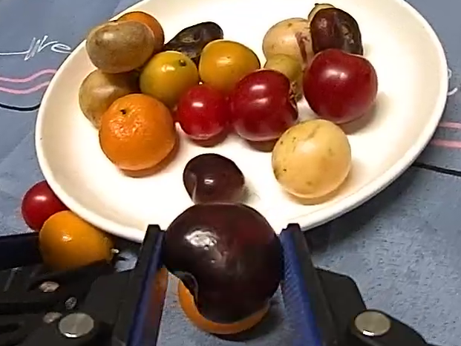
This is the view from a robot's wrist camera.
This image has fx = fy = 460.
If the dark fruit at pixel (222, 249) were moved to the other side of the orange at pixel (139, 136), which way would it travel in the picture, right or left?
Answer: left
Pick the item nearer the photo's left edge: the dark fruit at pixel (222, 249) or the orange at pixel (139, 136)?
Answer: the orange
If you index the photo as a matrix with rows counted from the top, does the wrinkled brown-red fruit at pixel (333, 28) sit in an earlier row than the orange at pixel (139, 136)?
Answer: yes
